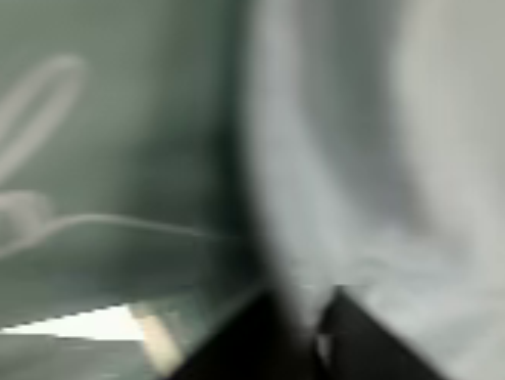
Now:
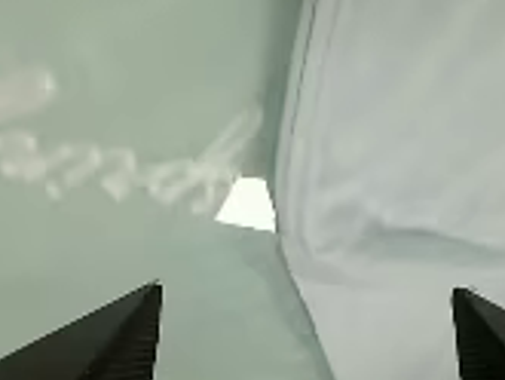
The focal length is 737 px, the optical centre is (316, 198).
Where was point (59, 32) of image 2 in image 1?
out of view
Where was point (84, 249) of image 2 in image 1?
out of view
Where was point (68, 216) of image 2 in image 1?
out of view
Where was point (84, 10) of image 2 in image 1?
out of view
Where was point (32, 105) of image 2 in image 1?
out of view
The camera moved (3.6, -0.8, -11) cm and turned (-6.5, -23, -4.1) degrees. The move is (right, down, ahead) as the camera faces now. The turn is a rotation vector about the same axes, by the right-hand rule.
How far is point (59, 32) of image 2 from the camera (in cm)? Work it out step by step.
Match in image 1: out of view, so can't triangulate
Depth by eye ~ 20.3 cm
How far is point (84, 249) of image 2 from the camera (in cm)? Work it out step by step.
Match in image 1: out of view, so can't triangulate
Depth by eye ~ 24.9 cm
